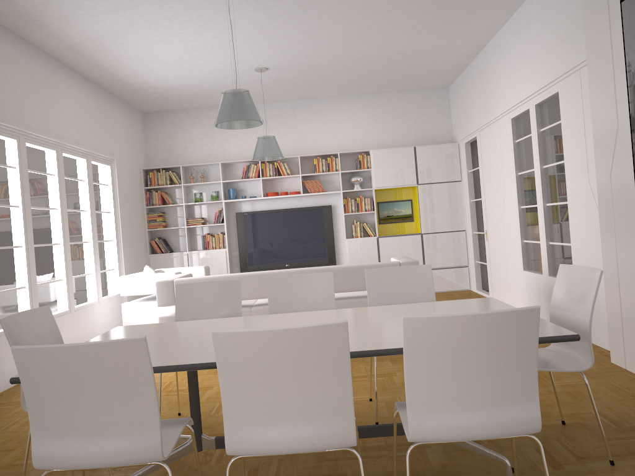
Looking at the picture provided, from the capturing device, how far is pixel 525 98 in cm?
605

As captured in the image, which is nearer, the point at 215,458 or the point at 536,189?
the point at 215,458

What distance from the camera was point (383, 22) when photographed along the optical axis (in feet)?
20.3

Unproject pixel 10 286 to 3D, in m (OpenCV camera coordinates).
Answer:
(-2.96, 0.57, 5.30)

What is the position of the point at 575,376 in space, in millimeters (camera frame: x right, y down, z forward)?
(1911, 1111, 4067)

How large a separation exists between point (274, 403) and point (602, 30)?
376 cm

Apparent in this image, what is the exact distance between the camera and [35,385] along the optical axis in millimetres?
1944

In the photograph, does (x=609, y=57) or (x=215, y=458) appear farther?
(x=609, y=57)

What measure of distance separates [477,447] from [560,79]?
3825mm

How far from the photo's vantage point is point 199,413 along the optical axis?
2.91 metres

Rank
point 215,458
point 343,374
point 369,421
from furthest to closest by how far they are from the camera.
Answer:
point 369,421
point 215,458
point 343,374

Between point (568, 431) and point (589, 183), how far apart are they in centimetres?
251

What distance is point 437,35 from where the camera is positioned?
6802 mm

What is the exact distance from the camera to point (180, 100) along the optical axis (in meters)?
9.01

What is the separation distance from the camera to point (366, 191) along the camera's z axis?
9521mm

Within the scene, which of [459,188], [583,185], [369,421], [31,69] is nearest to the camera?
[369,421]

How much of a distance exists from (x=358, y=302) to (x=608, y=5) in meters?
3.24

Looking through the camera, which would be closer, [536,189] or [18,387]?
[18,387]

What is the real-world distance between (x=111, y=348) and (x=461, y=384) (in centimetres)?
122

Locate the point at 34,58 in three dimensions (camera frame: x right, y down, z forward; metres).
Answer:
(-3.10, -1.84, 6.02)

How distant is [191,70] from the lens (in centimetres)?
741

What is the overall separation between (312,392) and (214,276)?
366 cm

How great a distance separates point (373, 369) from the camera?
186 inches
